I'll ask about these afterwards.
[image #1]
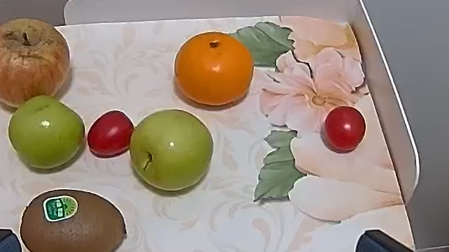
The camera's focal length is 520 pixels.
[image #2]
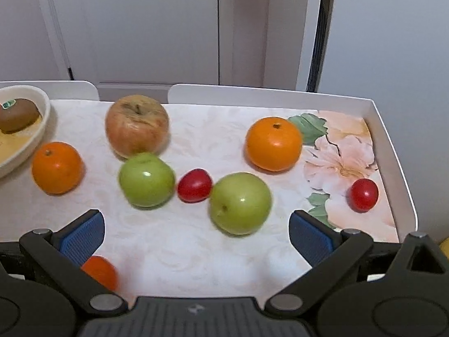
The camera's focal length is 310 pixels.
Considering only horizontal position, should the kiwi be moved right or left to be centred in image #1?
right
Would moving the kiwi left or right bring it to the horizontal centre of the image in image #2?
right
